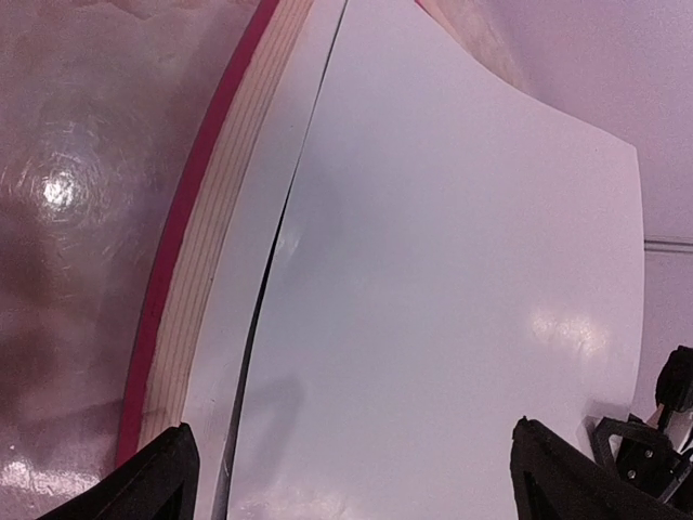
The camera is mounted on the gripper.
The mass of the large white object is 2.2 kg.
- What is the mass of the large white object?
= The mass of the large white object is 2.2 kg.
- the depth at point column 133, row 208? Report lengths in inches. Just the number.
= 4.4
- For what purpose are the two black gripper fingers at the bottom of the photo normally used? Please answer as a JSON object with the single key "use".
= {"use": "grasping and holding objects"}
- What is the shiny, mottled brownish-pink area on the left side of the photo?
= A glossy marbled surface
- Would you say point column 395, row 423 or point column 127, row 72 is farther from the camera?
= point column 395, row 423
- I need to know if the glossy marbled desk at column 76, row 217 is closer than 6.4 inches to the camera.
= yep
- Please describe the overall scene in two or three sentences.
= A large, smooth white object with a dark seam fills most of the view, bordered on the left by a striped beige band and a deep red edge. It lies beside a glossy, mottled surface under pinkish light. Dark gripper fingers appear along the bottom, and a black device is partly visible at the right.
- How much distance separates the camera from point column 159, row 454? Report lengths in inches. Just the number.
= 3.1
